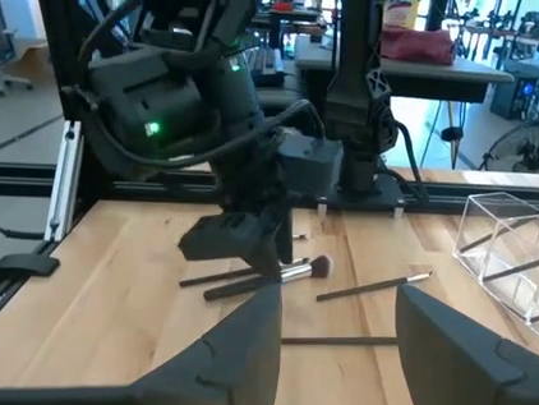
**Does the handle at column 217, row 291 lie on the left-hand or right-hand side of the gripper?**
left

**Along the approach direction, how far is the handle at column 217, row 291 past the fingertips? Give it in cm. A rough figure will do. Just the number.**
27

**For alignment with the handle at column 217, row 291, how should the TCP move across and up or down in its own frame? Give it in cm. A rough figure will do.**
left 9, down 14

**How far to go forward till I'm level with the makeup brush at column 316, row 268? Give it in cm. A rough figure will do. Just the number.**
31

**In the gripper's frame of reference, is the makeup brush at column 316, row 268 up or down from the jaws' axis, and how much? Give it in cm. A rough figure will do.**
down 14

